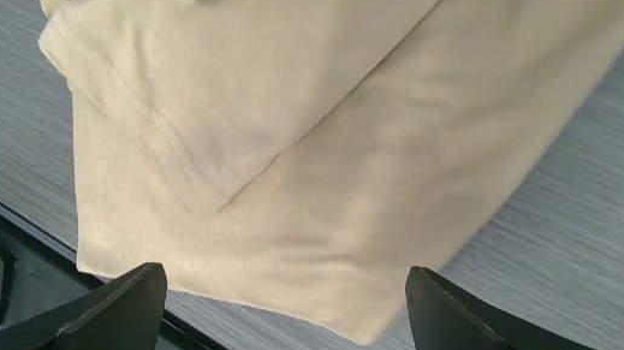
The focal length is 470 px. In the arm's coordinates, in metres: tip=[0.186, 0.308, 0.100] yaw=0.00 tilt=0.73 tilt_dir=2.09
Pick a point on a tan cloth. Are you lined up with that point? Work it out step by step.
Tan cloth: pixel (287, 168)
Spot straight below the gripper: (355, 220)
Error right in the picture ≈ -0.035 m
Error up in the picture ≈ 0.022 m
Picture right, in the arm's axes = (cos(yaw), sin(yaw)) = (cos(0.00), sin(0.00)) = (1.000, 0.000)
Picture up, in the arm's axes = (-sin(yaw), cos(yaw)) = (0.000, 1.000)
Move = error right · picture right + error up · picture up = -0.035 · (1.000, 0.000) + 0.022 · (0.000, 1.000) = (-0.035, 0.022) m
Target = tip + move = (0.186, 0.308) + (-0.035, 0.022) = (0.151, 0.330) m
Distance to move = √((-0.035)² + 0.022²) = 0.041 m
Lined up (within 0.02 m)? 0.041 ≥ 0.02, so no
